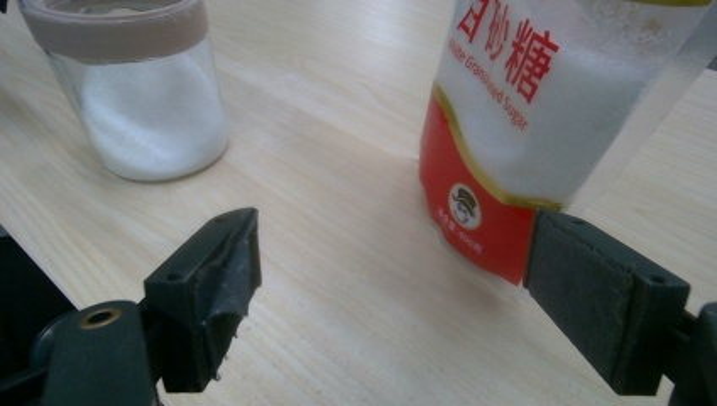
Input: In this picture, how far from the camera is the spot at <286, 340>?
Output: 163 millimetres
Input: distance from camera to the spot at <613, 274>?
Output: 71 millimetres
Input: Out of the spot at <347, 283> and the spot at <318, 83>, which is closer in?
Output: the spot at <347, 283>
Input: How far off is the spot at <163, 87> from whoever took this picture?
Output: 184 millimetres
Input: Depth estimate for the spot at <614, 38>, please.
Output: 103 millimetres
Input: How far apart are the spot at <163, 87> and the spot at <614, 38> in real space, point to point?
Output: 189 millimetres
